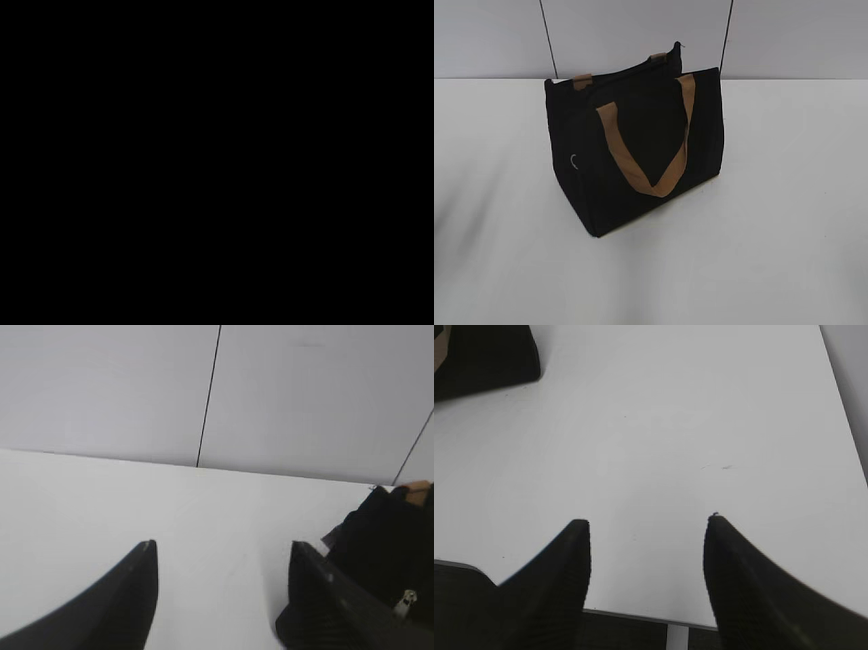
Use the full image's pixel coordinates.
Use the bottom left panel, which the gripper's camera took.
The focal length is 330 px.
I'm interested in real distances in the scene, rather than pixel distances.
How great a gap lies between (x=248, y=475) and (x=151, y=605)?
1.573 feet

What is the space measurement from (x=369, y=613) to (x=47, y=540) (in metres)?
0.39

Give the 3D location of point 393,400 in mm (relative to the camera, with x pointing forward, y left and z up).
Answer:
(559, -292, 125)

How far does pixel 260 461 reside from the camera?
1.973 ft

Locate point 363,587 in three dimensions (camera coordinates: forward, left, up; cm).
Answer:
(26.0, -11.4, -8.6)

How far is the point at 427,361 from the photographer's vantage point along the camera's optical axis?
20.69 inches

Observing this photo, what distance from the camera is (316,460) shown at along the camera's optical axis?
61.0 centimetres

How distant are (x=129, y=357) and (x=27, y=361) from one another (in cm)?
14.1

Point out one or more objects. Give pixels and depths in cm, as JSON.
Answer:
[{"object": "bag", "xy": [386, 549], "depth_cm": 24.6}]

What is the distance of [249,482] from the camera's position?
1.839 feet

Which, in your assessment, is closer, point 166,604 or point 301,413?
point 166,604

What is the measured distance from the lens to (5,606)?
309mm

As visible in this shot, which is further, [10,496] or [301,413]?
[301,413]

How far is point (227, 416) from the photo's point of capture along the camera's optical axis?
547 millimetres

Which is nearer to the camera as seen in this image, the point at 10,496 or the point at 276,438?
the point at 10,496

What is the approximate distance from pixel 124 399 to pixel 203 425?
13.0 centimetres

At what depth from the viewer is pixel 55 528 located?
0.40 m

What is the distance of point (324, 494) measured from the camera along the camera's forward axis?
57.1 centimetres
